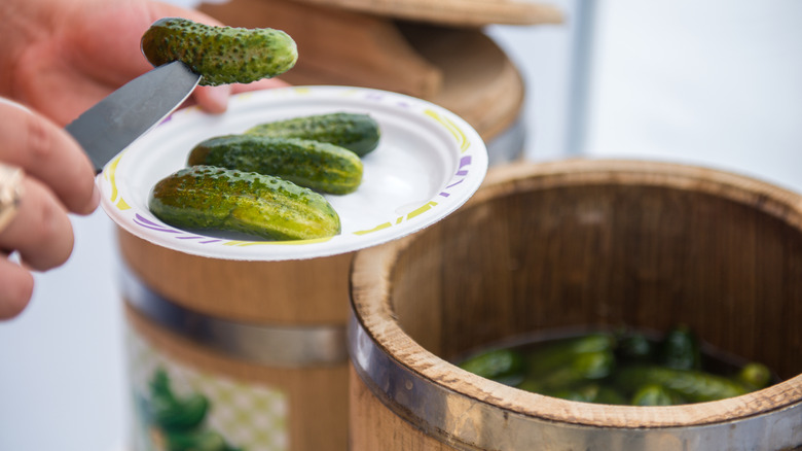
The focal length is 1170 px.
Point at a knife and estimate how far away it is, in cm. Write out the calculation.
Position in the image: (132, 111)
Endpoints: (82, 146), (191, 70)
Apparent size = √((191 − 82)² + (146 − 70)²) = 133 px
True size ≈ 5.6 cm
Distance from the camera = focal length × true size ÷ apparent size = 1170 × 5.6 ÷ 133 = 49.3 cm
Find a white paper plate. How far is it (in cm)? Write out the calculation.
Position in the image: (369, 213)
Endpoints: (101, 185), (486, 158)
Apparent size = √((486 − 101)² + (185 − 158)²) = 386 px
True size ≈ 18.6 cm
Distance from the camera = focal length × true size ÷ apparent size = 1170 × 18.6 ÷ 386 = 56.4 cm
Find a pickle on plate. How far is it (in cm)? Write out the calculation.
Position in the image: (243, 205)
Endpoints: (152, 191), (337, 217)
Apparent size = √((337 − 152)² + (217 − 191)²) = 187 px
True size ≈ 8.4 cm
Distance from the camera = focal length × true size ÷ apparent size = 1170 × 8.4 ÷ 187 = 52.6 cm
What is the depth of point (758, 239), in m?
0.626
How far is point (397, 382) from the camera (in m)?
0.507
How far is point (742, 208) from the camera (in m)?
0.626
